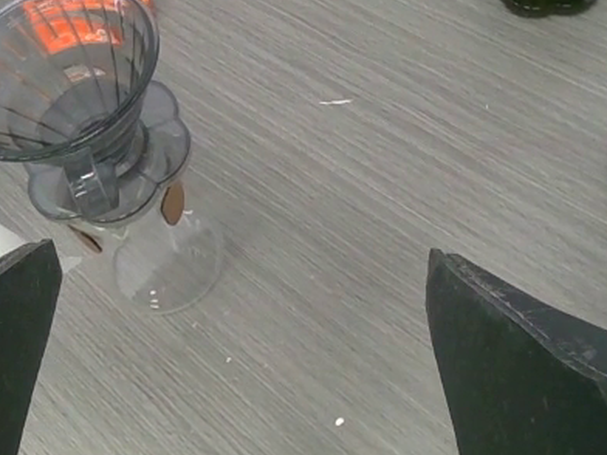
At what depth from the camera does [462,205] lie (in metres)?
0.474

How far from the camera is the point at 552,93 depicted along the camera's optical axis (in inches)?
19.95

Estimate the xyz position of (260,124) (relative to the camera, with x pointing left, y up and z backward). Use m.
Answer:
(0.034, 0.081, -0.524)

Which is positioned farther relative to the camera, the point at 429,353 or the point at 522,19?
the point at 522,19

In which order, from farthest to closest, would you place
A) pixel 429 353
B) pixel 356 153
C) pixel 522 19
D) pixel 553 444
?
pixel 522 19 → pixel 356 153 → pixel 429 353 → pixel 553 444

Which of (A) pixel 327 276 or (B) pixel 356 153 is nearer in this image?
(A) pixel 327 276

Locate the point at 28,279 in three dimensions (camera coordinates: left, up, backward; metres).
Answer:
(0.055, -0.010, -0.131)

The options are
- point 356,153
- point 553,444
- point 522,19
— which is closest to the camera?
point 553,444

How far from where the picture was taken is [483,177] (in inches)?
18.94

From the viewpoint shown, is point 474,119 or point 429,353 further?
point 474,119

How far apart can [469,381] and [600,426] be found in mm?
45

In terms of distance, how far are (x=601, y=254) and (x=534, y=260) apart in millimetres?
41

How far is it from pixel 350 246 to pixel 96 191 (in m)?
0.223

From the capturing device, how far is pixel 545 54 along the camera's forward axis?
523mm

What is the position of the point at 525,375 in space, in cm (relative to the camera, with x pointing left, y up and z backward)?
(-3.2, -2.1, -10.1)

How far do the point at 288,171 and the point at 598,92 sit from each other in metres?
0.234

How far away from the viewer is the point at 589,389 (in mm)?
83

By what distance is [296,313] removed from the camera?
0.451 m

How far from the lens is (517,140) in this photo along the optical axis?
19.37 inches

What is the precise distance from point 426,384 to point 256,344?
0.110m

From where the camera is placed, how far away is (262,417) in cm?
42.3

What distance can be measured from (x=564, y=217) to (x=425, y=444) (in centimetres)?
17.8

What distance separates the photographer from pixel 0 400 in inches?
4.61
